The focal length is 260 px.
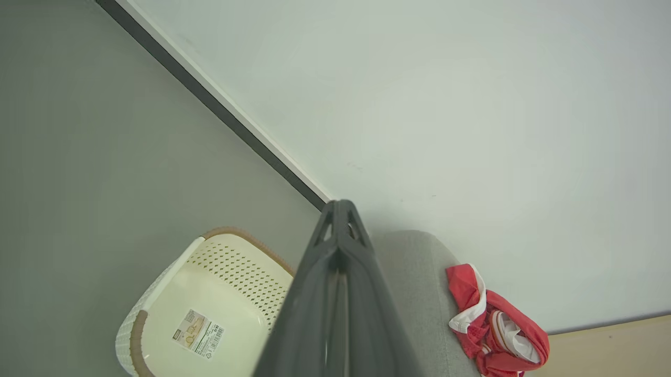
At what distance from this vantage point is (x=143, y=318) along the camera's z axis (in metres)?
0.28

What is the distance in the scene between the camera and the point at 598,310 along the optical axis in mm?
1092

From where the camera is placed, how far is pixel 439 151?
65.2cm

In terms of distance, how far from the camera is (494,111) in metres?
0.57

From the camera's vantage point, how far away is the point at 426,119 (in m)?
0.60

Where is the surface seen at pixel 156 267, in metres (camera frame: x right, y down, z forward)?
(-0.320, 0.119, 0.439)

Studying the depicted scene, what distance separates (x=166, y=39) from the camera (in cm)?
53.3

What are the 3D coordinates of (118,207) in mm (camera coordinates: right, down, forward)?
(-377, 12, 421)

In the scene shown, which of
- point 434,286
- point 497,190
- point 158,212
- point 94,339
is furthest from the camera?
point 497,190

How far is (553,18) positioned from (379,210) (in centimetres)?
58.9

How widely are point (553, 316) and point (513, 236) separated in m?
0.70

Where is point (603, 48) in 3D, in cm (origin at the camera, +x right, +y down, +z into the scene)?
(52.0, -29.7, 45.6)

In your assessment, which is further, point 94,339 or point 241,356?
point 241,356

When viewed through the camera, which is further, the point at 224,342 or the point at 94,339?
the point at 224,342

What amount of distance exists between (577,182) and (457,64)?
1.618 ft

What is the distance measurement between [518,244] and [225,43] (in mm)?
1043

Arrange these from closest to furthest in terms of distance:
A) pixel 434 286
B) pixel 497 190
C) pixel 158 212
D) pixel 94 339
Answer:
1. pixel 94 339
2. pixel 158 212
3. pixel 434 286
4. pixel 497 190

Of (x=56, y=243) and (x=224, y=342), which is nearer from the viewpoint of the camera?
(x=56, y=243)

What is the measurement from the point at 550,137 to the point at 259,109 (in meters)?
0.71

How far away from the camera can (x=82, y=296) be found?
34.6 centimetres

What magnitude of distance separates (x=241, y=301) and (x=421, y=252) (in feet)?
1.42

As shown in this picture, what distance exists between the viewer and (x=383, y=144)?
2.162ft

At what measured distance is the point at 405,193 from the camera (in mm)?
761
